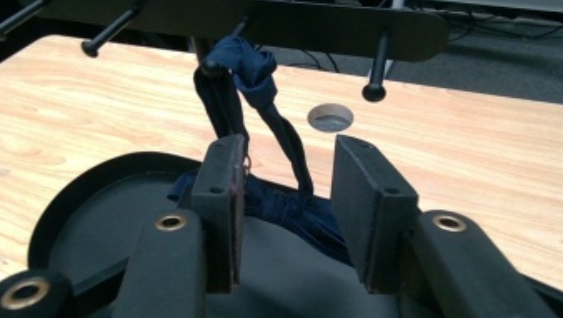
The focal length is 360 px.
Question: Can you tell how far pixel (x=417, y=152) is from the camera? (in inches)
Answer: 13.9 inches.

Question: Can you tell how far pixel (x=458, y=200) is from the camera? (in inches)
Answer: 12.3 inches.

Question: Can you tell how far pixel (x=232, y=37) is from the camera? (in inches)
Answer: 6.3 inches.

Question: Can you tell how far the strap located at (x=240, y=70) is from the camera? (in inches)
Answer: 6.3 inches.

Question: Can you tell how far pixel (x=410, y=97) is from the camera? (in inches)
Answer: 16.2 inches.

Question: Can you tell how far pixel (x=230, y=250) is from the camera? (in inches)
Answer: 3.0 inches.

